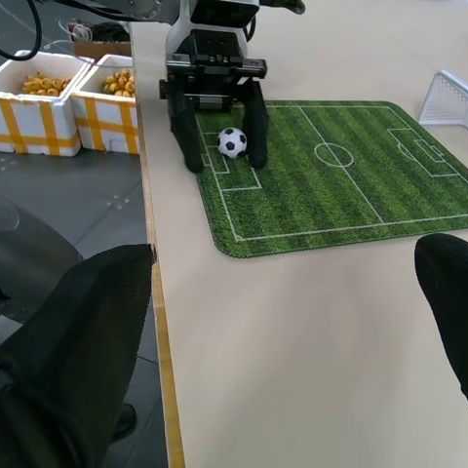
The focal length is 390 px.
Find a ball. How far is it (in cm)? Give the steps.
Pixel: (231, 140)
Edges: (232, 128), (232, 158)
Apparent span = 158 - 128 = 30 px
True span ≈ 2.2 cm
Depth = focal length × true span / apparent span = 390 × 2.2 / 30 = 28.6 cm
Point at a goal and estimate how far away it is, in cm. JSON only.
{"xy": [451, 102], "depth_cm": 39.0}
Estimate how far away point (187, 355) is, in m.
0.174
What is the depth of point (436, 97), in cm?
37.9
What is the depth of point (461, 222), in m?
0.273
